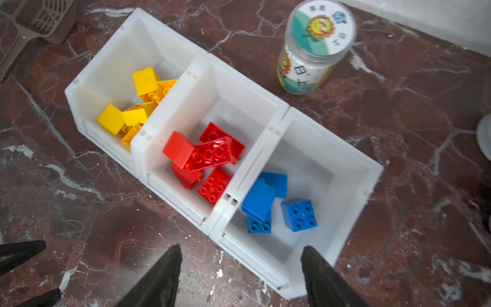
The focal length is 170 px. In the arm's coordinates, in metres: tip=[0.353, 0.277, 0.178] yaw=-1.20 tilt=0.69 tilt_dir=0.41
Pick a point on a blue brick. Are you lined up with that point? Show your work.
Blue brick: at (297, 209)
Spot straight below the gripper: (244, 217)
Offset right in the image ≈ 0.067 m
Offset up in the image ≈ 0.013 m
Image right, in the arm's axes = (cos(yaw), sin(yaw)) = (cos(-1.20), sin(-1.20)) = (0.362, -0.932)
Image up, in the arm's axes = (-sin(yaw), cos(yaw)) = (0.932, 0.362)
Move = offset right · image right + offset up · image up = 0.067 · (0.362, -0.932) + 0.013 · (0.932, 0.362) = (0.036, -0.058) m
Target = tip + move = (0.353, 0.277) + (0.036, -0.058) = (0.389, 0.219) m
Length of the move = √(0.036² + (-0.058)²) = 0.068 m
Lined up (within 0.02 m)? 0.068 ≥ 0.02, so no
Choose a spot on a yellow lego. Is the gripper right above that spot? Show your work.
Yellow lego: at (111, 119)
Spot straight below the gripper: (244, 217)
Offset right in the image ≈ -0.196 m
Offset up in the image ≈ 0.129 m
Image right, in the arm's axes = (cos(yaw), sin(yaw)) = (cos(-1.20), sin(-1.20)) = (0.362, -0.932)
Image up, in the arm's axes = (-sin(yaw), cos(yaw)) = (0.932, 0.362)
Move = offset right · image right + offset up · image up = -0.196 · (0.362, -0.932) + 0.129 · (0.932, 0.362) = (0.049, 0.229) m
Target = tip + move = (0.353, 0.277) + (0.049, 0.229) = (0.402, 0.506) m
Length of the move = √(0.049² + 0.229²) = 0.234 m
Lined up (within 0.02 m)? 0.234 ≥ 0.02, so no
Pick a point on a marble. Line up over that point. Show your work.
Marble: at (403, 99)
Spot straight below the gripper: (244, 217)
Offset right in the image ≈ 0.266 m
Offset up in the image ≈ 0.178 m
Image right, in the arm's axes = (cos(yaw), sin(yaw)) = (cos(-1.20), sin(-1.20)) = (0.362, -0.932)
Image up, in the arm's axes = (-sin(yaw), cos(yaw)) = (0.932, 0.362)
Move = offset right · image right + offset up · image up = 0.266 · (0.362, -0.932) + 0.178 · (0.932, 0.362) = (0.262, -0.183) m
Target = tip + move = (0.353, 0.277) + (0.262, -0.183) = (0.615, 0.094) m
Length of the move = √(0.262² + (-0.183)²) = 0.320 m
Lined up before the move (within 0.02 m)? 0.320 ≥ 0.02, so no
